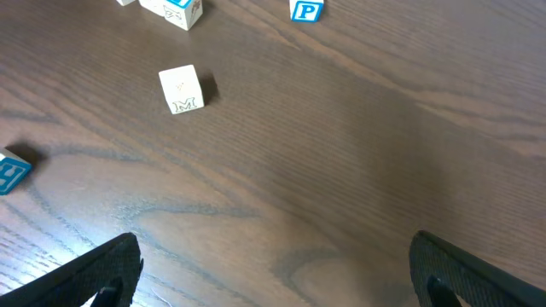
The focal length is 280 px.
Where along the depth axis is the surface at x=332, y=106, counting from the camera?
Around 28.7 centimeters
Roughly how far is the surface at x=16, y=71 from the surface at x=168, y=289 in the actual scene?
Around 23.8 centimeters
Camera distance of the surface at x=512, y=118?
Around 31.7 centimeters
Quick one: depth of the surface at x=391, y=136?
Around 28.7 centimeters
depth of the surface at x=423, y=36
Around 33.4 centimeters
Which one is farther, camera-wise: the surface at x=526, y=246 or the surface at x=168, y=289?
The surface at x=526, y=246
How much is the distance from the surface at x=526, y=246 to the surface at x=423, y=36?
Around 25.2 centimeters
